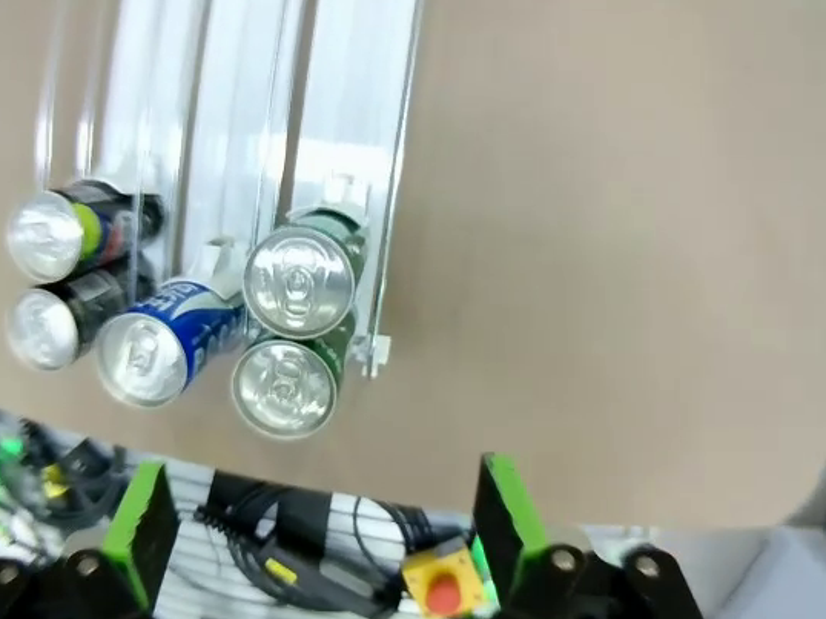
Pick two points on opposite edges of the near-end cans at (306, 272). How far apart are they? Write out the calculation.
Real size ≈ 4.9 cm
Edges: (251, 255), (355, 287)
Size in pixels = sqrt((355 - 251)^2 + (287 - 255)^2) = 109 px
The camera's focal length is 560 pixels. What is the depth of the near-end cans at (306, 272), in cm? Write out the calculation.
Depth = focal length * real size / size in pixels = 560 * 4.9 / 109 = 25.2 cm
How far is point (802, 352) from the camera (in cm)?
36.0
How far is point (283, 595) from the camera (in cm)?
63.4
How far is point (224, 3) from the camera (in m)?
0.35
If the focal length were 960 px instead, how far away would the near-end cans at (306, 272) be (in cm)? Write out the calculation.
Depth = focal length * real size / size in pixels = 960 * 4.9 / 109 = 43.2 cm
